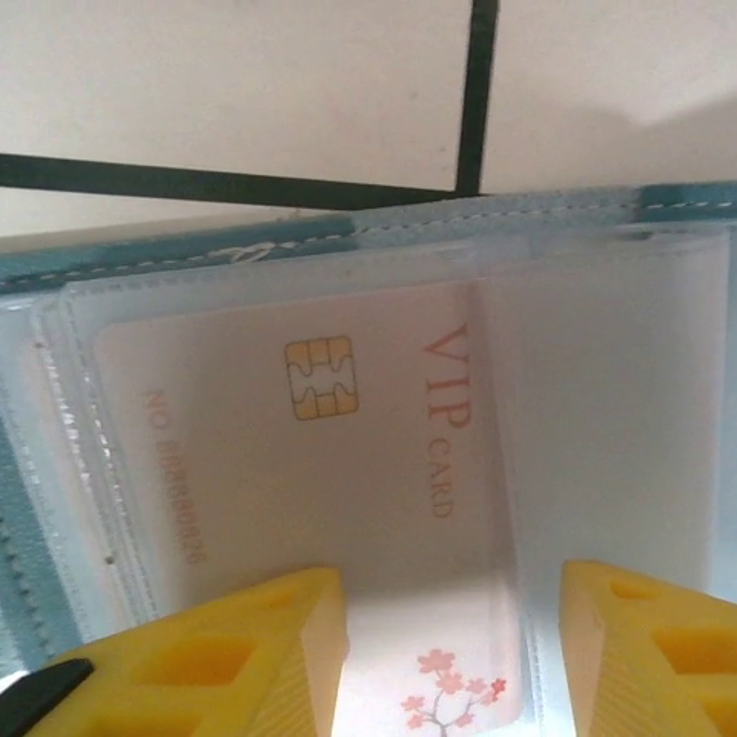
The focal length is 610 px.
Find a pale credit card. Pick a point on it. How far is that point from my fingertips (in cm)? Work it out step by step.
Where the fingertips would meet: at (452, 598), depth ≈ 9.3 cm
Pale credit card: at (290, 436), depth ≈ 8.3 cm
Forward = object depth - fingertip depth = 8.3 - 9.3 = -1.0 cm
Right of the fingertips ≈ -2.2 cm
Down from the fingertips ≈ -2.6 cm
Straight-line distance = √(forward² + right² + down²) = √((-1.0)² + (-2.2)² + (-2.6)²) = 3.5 cm
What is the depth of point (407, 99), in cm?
8.4
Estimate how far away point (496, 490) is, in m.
0.096
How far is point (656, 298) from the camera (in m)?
0.093
